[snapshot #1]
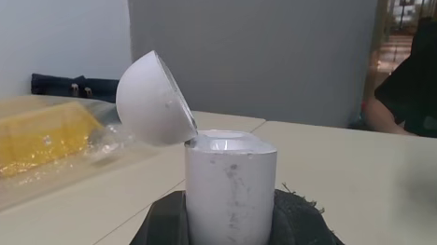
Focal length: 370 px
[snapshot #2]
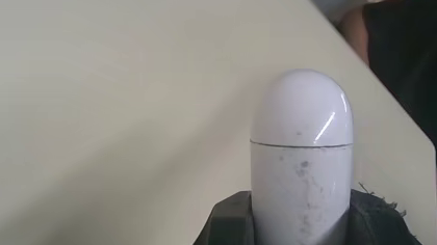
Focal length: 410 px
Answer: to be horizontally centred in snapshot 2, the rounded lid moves left.
